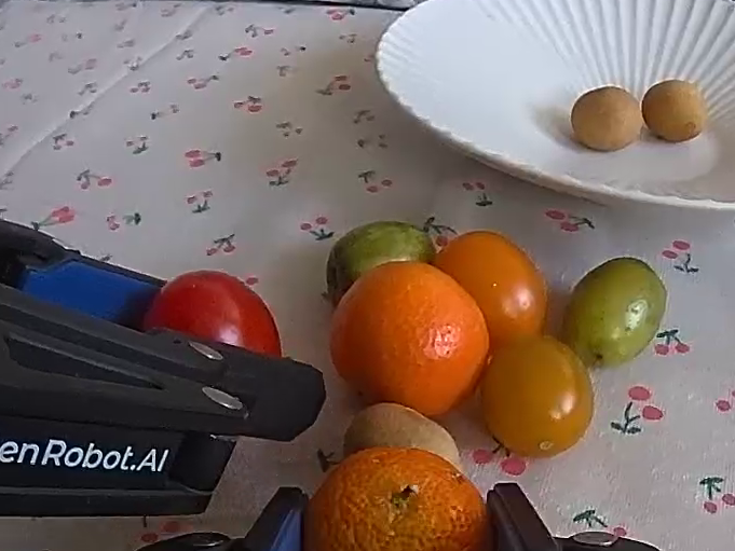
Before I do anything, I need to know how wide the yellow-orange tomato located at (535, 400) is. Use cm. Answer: Approximately 2.8 cm
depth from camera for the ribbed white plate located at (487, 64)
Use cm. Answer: Approximately 33.7 cm
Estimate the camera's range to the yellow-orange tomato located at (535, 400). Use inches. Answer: Approximately 7.7 in
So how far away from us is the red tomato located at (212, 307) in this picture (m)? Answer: Approximately 0.177 m
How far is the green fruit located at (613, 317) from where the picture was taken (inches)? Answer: Approximately 8.6 in
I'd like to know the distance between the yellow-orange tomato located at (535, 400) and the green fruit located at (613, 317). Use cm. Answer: Approximately 4.0 cm
